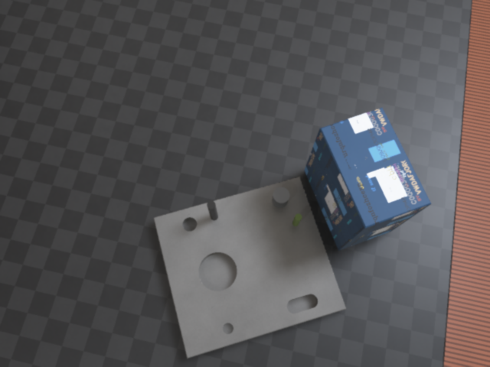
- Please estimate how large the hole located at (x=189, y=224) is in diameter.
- 0.5 inches
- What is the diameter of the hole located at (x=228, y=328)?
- 0.3 inches
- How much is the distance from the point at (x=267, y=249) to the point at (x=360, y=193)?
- 3.9 inches
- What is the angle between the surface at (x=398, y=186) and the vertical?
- 90°
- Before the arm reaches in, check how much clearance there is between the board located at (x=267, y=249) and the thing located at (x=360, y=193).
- 0.3 inches
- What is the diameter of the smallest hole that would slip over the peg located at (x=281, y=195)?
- 0.5 inches
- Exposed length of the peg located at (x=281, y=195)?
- 0.6 inches
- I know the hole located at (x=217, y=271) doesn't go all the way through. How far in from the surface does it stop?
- 0.3 inches
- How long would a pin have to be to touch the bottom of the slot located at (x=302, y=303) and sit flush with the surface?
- 0.3 inches
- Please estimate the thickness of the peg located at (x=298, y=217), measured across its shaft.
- 0.2 inches
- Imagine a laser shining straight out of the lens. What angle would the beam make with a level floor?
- 72°
